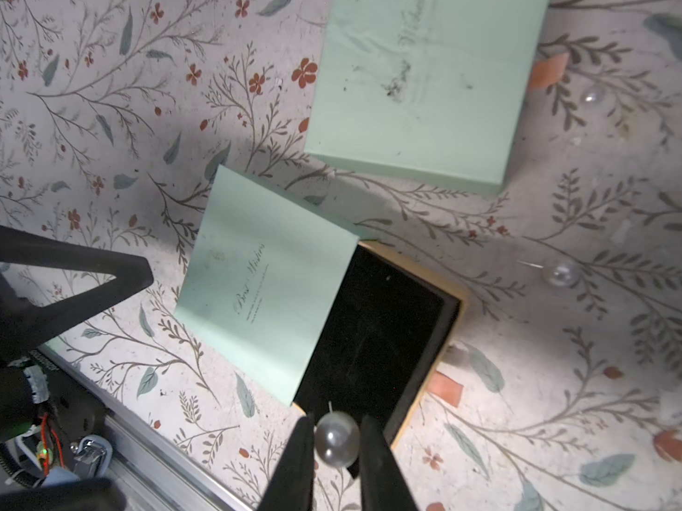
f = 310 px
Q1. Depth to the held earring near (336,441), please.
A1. 3.3 in

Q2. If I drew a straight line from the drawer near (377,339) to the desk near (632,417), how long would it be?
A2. 4.5 in

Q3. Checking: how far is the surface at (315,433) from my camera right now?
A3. 3.5 in

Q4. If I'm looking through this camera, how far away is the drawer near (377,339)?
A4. 5.6 in

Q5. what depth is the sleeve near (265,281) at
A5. 6.5 in

